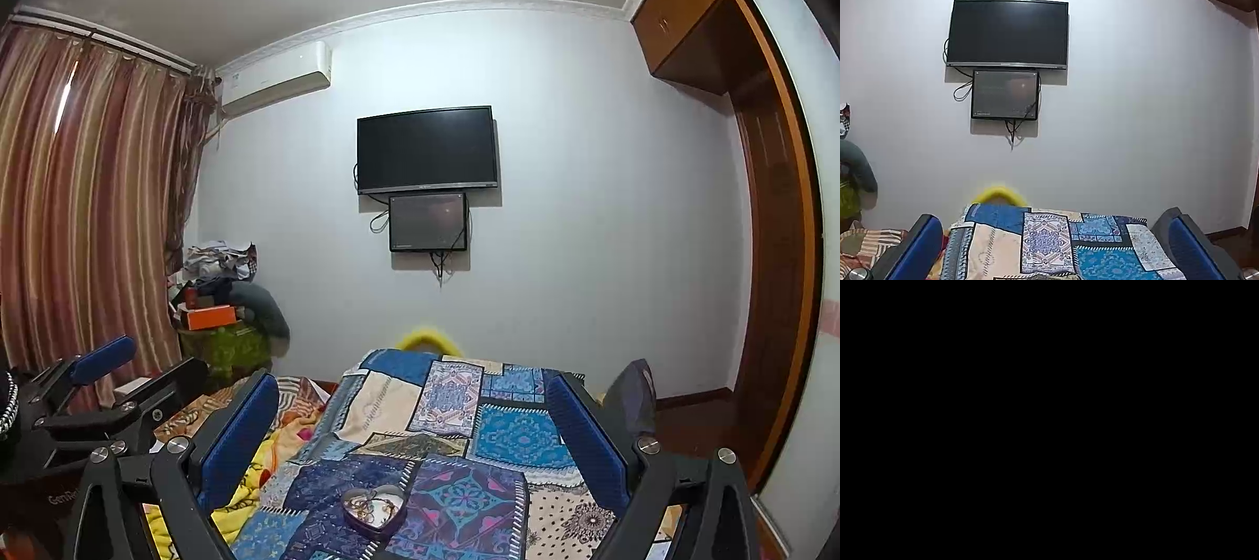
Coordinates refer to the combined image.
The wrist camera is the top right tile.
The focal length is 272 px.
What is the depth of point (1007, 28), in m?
1.519
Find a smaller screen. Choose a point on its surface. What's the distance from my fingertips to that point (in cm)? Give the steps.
Where the fingertips would meet: pixel (1055, 210), depth ≈ 13.1 cm
Smaller screen: pixel (1005, 95), depth ≈ 154.8 cm
Forward = object depth − fingertip depth = 154.8 − 13.1 = 141.7 cm
Right of the fingertips ≈ -29.5 cm
Down from the fingertips ≈ -29.4 cm
Straight-line distance = √(forward² + right² + down²) = √(141.7² + (-29.5)² + (-29.4)²) = 147.7 cm
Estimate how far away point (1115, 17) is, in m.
1.673
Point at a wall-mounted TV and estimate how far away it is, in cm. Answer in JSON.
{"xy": [1009, 34], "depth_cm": 152.3}
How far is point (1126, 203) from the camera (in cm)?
178.6
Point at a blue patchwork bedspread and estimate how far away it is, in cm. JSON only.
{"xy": [1100, 266], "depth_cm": 79.7}
